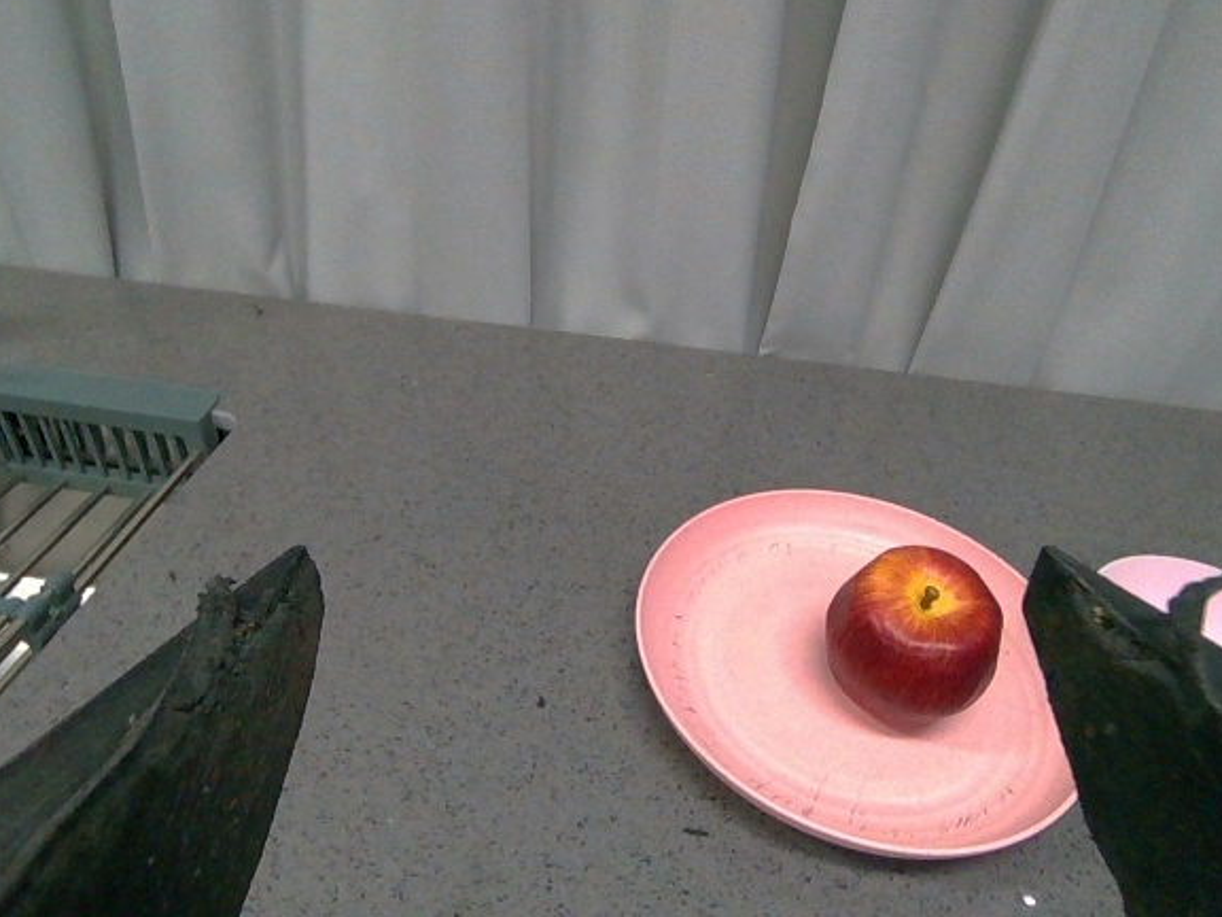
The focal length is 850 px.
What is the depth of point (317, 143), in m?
0.689
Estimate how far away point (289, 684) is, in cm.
9.0
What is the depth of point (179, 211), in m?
0.736
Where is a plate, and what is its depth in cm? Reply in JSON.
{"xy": [741, 582], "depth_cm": 48.9}
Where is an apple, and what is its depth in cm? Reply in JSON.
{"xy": [915, 620], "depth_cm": 37.9}
